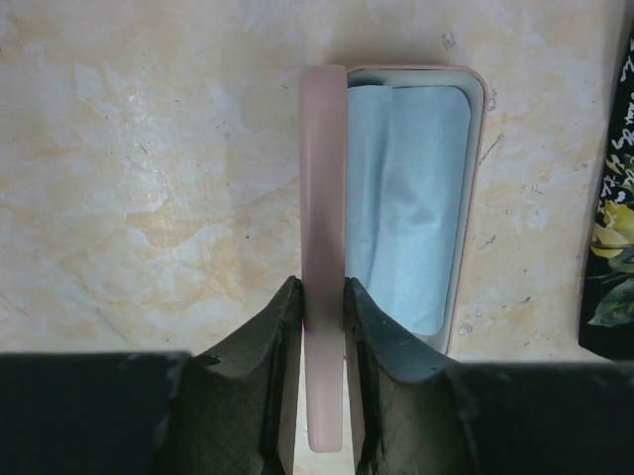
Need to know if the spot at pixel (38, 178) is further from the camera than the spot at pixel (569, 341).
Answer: Nope
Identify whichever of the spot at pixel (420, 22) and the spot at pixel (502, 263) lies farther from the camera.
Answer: Comparing how far the spot at pixel (420, 22) and the spot at pixel (502, 263) are from the camera, the farther is the spot at pixel (502, 263).
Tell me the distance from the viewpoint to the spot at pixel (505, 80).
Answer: The spot at pixel (505, 80) is at a depth of 7.6 inches.
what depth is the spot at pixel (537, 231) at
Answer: The spot at pixel (537, 231) sits 9.0 inches from the camera.
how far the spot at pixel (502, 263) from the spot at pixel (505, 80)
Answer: The real-world distance between the spot at pixel (502, 263) and the spot at pixel (505, 80) is approximately 4.2 inches.
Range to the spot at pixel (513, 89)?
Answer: Along the camera's viewing axis, the spot at pixel (513, 89) is 7.7 inches out.
